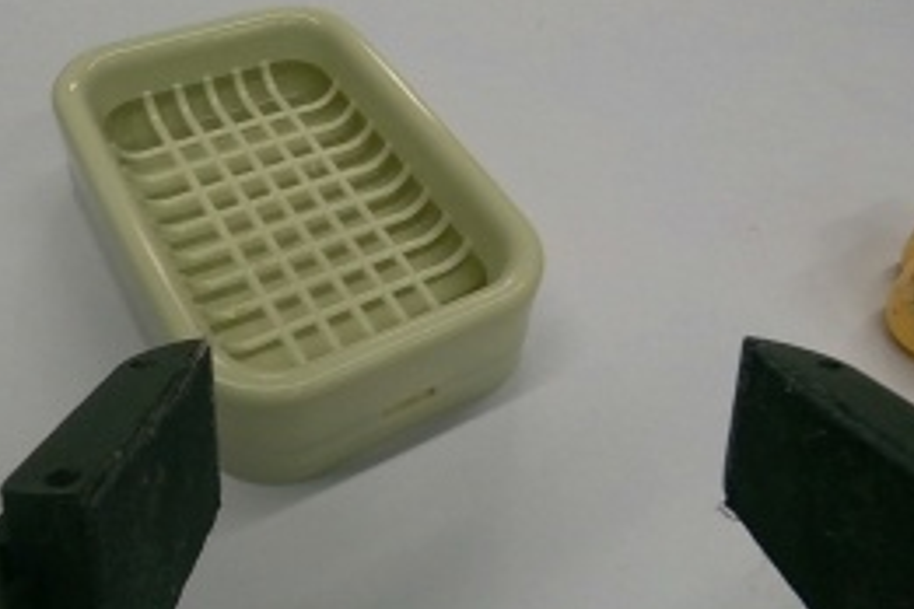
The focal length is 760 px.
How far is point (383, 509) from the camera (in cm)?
16.6
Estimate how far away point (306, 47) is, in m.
0.218
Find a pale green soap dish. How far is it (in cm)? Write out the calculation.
Position in the image: (316, 239)
Edges: (134, 296), (455, 140)
Size in pixels = √((455 − 134)² + (296 − 140)²) = 357 px
Actual size ≈ 8.6 cm
Distance from the camera = focal length × actual size / size in pixels = 760 × 8.6 / 357 = 18.3 cm
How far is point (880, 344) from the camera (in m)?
0.207
